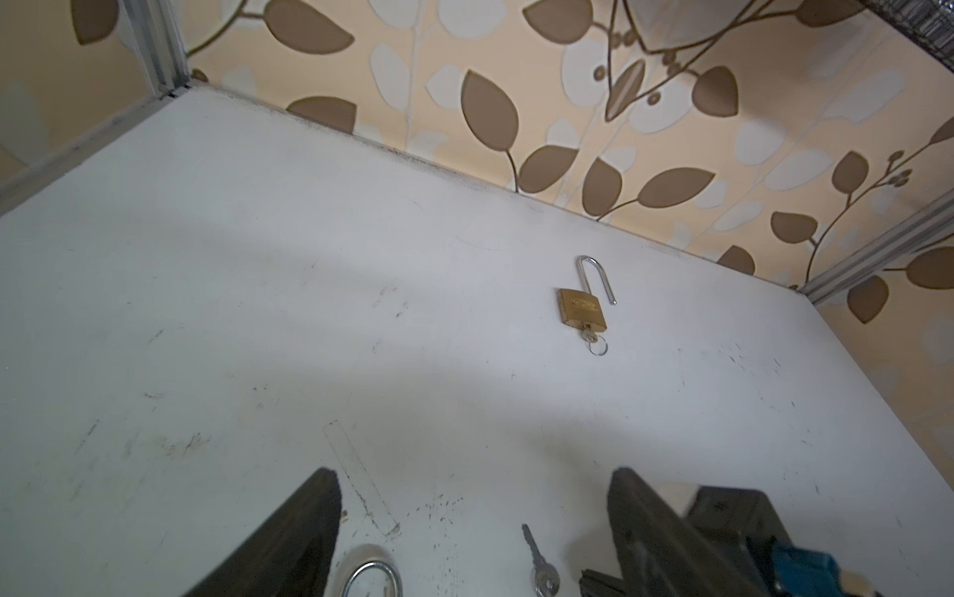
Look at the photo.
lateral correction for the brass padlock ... Right by 5 inches.
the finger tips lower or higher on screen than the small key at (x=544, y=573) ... Higher.
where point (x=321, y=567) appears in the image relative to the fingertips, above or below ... Below.
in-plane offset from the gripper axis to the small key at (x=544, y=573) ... Right by 2 inches and down by 7 inches.
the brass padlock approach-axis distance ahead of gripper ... 11 inches.
